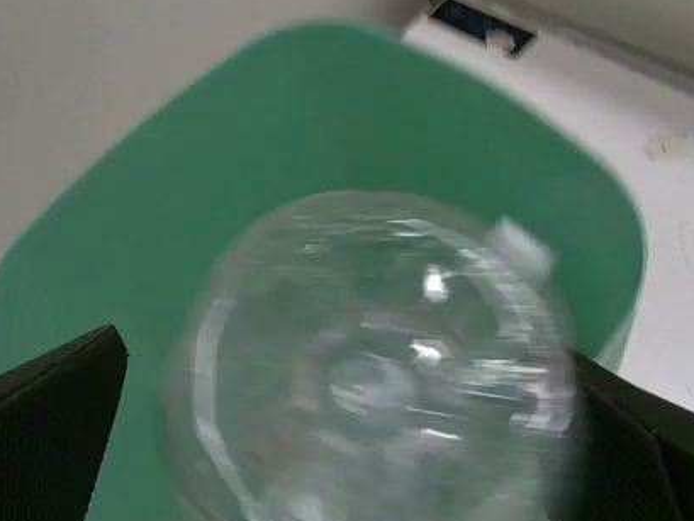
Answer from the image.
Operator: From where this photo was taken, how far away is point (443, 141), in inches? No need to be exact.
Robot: 11 inches
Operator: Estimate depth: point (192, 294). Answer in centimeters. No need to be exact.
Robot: 34 centimeters
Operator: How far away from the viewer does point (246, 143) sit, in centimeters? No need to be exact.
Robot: 31 centimeters
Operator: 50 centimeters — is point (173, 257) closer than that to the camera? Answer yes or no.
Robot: yes
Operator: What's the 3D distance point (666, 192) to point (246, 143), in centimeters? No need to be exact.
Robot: 32 centimeters
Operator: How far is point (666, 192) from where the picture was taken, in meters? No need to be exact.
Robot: 0.48 meters
